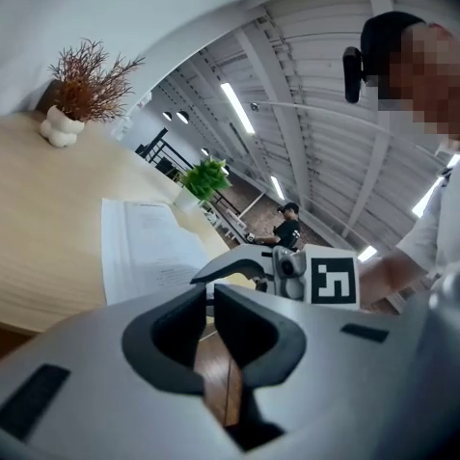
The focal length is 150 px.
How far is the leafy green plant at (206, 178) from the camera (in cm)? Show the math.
Physical size ≈ 16.8 cm
Edge pixels: (189, 189), (222, 169)
Size in the image = √((222 − 189)² + (189 − 169)²) = 39 px
Distance = focal length × physical size ÷ size in the image = 150 × 16.8 ÷ 39 = 64.6 cm
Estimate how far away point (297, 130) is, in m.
2.28
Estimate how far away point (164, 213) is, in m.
0.35
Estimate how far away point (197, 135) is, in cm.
466.5
